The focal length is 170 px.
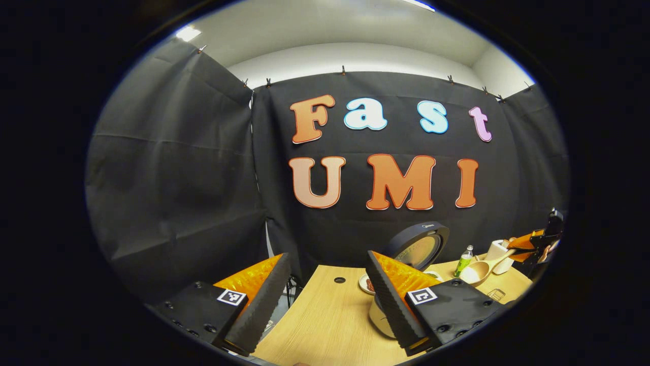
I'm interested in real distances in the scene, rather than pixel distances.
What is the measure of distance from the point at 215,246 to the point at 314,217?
594mm

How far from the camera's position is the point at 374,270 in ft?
0.39

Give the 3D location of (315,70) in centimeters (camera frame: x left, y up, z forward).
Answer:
(7.0, 93.6, 88.6)

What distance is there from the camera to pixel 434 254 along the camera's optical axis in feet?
1.28

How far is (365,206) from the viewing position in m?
0.85

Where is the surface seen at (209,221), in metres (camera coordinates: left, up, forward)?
(0.511, -0.182, 0.568)

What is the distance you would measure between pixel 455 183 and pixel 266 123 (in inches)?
50.07

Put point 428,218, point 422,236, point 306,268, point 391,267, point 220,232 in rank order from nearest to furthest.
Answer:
1. point 391,267
2. point 422,236
3. point 220,232
4. point 428,218
5. point 306,268

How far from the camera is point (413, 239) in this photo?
0.32 metres

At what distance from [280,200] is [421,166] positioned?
2.931 ft

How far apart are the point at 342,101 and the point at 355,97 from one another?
8.7 cm

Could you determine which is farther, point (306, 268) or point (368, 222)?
point (306, 268)

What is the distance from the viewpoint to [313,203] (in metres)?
0.95

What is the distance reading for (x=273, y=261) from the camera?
0.412 ft

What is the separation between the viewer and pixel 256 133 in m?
0.99

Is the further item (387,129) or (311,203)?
(311,203)

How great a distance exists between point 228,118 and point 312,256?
1141mm

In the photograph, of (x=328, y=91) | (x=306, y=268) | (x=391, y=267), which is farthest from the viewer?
(x=306, y=268)

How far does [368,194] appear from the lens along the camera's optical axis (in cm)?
84.4

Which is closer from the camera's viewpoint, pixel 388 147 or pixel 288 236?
pixel 388 147

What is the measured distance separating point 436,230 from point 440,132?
720 millimetres

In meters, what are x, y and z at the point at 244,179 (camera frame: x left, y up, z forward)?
(0.488, 0.040, 0.888)

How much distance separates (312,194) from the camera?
94.6 centimetres
